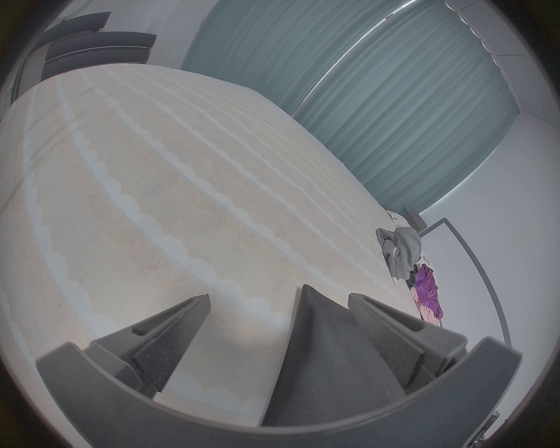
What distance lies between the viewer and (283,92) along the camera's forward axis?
1.092 metres

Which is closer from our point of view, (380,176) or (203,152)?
(203,152)

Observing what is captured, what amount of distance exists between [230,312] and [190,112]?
0.333 metres

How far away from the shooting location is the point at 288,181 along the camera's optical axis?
282 mm

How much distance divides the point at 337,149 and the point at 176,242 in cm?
150.6

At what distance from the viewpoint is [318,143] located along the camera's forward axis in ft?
2.996

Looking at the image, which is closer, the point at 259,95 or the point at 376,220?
the point at 376,220

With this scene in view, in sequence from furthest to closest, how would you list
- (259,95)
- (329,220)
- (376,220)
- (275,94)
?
(275,94), (259,95), (376,220), (329,220)

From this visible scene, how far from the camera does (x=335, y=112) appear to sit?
108.6cm

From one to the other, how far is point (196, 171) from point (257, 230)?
10.2cm

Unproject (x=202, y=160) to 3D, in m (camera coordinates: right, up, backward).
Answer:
(-0.100, 0.083, -0.174)

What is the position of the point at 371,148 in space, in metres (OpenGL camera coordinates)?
(0.839, 0.704, -1.167)

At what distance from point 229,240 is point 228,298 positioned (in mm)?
54

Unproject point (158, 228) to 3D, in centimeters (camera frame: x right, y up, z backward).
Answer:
(-9.8, -0.3, -10.3)

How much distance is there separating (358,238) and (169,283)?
0.371 m

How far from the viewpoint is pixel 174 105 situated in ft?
0.671

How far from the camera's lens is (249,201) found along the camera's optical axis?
187mm

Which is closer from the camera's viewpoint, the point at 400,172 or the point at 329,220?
the point at 329,220

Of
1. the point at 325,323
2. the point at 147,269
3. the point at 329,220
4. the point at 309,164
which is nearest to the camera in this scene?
the point at 147,269

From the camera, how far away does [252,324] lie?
4.23 inches

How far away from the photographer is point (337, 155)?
4.301 ft

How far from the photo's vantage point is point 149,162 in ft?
0.408

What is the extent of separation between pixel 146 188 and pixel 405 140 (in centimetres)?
170.3
